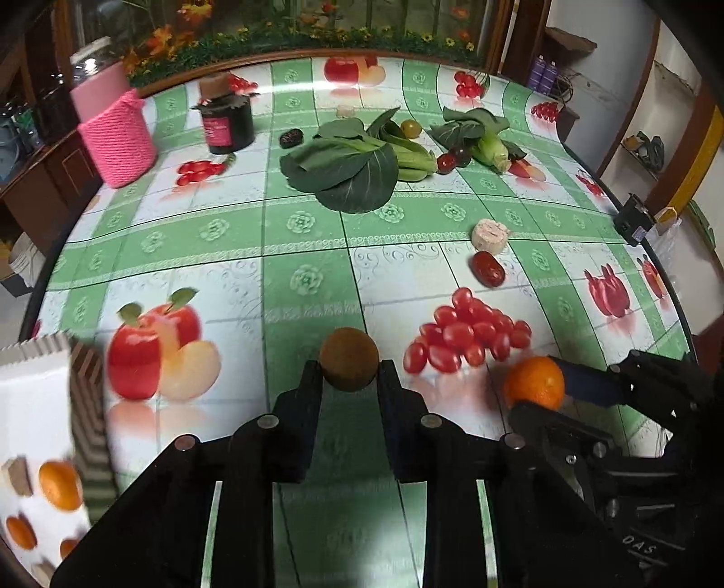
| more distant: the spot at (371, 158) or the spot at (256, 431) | The spot at (371, 158) |
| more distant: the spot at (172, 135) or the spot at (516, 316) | The spot at (172, 135) |
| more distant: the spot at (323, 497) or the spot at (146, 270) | The spot at (146, 270) |
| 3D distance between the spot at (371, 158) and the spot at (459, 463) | 21 centimetres |
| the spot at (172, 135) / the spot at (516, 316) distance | 46 centimetres |
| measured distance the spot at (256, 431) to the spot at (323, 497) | 7 centimetres |
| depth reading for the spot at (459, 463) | 6 centimetres |
